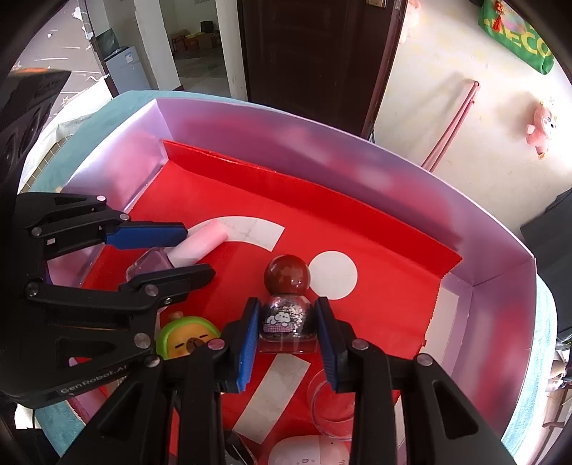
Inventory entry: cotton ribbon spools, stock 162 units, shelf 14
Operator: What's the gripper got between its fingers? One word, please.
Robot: Bottle
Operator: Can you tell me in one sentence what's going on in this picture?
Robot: A black gripper reaches into a pink bin with a red and white bottom and grips a small patterned bottle with a dark red round cap, with other small items lying around it.
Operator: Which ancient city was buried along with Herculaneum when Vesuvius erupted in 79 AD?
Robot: Pompeii
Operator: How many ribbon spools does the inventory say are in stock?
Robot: The inventory lists 162 units in stock.
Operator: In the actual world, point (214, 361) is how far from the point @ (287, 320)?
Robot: Just about 1.7 inches.
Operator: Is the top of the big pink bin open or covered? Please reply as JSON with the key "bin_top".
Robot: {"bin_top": "open"}
